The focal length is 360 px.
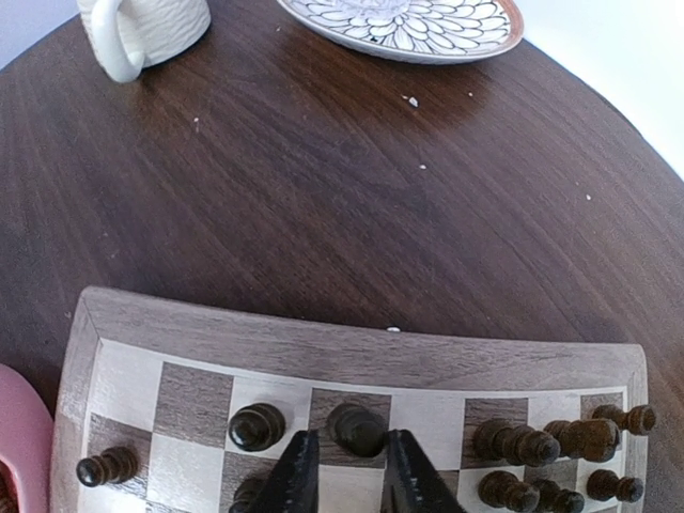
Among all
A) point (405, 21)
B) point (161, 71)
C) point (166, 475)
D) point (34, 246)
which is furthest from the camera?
point (405, 21)

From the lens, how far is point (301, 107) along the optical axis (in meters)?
0.215

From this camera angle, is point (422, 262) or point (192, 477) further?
point (422, 262)

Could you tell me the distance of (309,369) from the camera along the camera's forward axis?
13.4cm

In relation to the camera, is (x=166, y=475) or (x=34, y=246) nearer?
(x=166, y=475)

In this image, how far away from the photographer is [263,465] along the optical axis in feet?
0.386

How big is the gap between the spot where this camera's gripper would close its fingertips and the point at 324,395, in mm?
40

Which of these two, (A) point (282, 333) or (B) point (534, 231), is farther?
(B) point (534, 231)

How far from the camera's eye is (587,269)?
7.46 inches

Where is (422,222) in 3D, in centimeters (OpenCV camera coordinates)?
(4.0, -1.6, 19.1)

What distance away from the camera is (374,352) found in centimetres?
13.9

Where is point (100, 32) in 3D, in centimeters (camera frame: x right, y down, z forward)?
(-14.7, -13.2, 15.3)

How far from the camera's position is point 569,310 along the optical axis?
7.02 inches

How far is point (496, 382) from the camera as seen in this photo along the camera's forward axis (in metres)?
0.137

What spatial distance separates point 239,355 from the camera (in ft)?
0.438

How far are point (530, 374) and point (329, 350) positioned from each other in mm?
88

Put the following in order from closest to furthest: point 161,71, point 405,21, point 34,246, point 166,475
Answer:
point 166,475 < point 34,246 < point 161,71 < point 405,21

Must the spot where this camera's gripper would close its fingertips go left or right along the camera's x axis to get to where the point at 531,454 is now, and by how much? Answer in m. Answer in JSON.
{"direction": "right", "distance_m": 0.057}

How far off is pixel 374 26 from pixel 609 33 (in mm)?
223

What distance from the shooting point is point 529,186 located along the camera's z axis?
0.208 m

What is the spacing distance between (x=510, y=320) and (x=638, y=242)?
13.5cm

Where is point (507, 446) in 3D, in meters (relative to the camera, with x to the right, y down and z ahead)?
(0.056, 0.067, 0.106)

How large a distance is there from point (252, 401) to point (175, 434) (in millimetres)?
35

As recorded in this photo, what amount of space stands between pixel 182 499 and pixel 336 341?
0.298ft

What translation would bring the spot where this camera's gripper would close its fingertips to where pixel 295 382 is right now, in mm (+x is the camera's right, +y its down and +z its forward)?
(-21, -6, 40)

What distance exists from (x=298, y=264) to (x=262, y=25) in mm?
211

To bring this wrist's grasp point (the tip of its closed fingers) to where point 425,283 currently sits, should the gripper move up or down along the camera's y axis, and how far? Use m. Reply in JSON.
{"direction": "up", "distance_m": 0.040}
